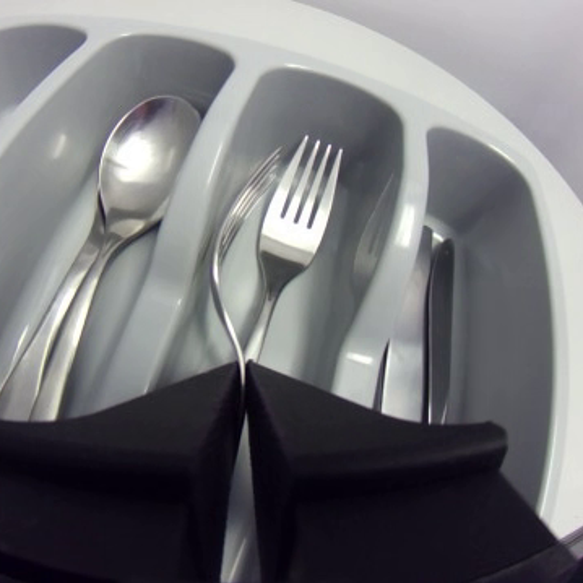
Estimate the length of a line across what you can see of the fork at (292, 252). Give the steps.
Physical size ~ 2.1 cm
Edge pixels: (261, 240), (311, 260)
Size in pixels = sqrt((311 - 261)**2 + (260 - 240)**2) = 54 px
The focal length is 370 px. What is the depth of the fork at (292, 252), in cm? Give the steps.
Distance from the camera = focal length * physical size / size in pixels = 370 * 2.1 / 54 = 14.4 cm
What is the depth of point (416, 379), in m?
0.129
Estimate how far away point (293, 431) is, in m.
0.053
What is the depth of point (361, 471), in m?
0.040
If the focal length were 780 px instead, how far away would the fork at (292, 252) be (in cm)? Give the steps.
Distance from the camera = focal length * physical size / size in pixels = 780 * 2.1 / 54 = 30.3 cm
